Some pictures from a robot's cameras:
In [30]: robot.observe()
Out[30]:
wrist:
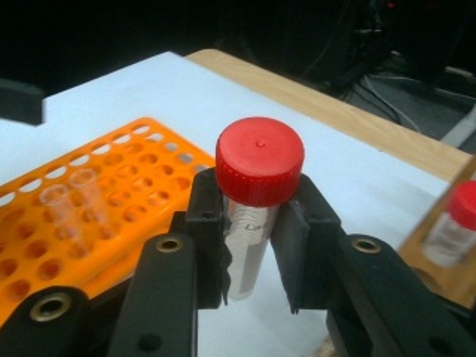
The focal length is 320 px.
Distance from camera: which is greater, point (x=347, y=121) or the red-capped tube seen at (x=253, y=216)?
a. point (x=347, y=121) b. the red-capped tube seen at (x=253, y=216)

a

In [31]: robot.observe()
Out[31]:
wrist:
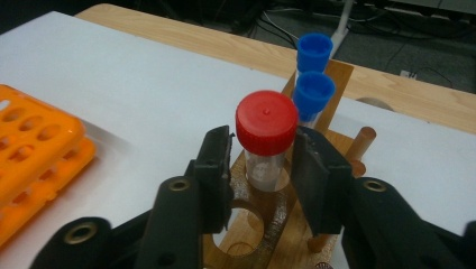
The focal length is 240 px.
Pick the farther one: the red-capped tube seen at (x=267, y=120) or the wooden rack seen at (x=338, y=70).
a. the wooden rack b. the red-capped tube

a

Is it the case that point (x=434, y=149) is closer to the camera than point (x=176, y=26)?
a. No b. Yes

b

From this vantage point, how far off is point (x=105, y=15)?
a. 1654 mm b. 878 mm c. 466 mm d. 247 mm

c

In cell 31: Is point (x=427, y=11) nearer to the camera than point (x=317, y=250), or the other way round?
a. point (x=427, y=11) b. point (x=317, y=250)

b

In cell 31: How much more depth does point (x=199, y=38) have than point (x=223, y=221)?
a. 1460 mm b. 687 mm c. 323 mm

c

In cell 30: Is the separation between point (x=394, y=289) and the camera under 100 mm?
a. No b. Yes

b

